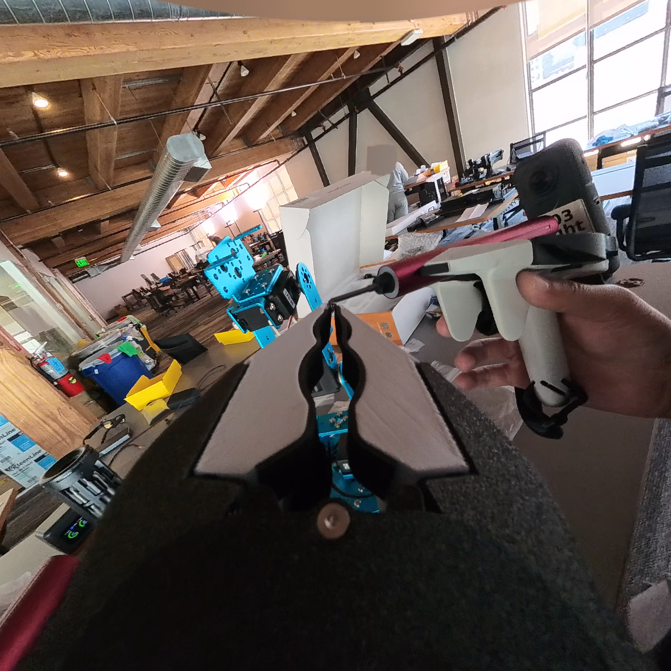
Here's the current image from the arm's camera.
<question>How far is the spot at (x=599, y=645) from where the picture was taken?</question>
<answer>about 4 centimeters</answer>
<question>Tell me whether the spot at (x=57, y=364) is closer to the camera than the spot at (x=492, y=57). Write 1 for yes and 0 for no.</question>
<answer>1</answer>
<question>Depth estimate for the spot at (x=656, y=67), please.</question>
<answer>about 381 centimeters</answer>
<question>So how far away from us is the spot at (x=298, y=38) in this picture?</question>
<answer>about 282 centimeters</answer>
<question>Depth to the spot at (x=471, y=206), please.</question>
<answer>about 267 centimeters</answer>
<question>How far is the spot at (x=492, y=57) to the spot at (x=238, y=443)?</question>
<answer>about 701 centimeters</answer>
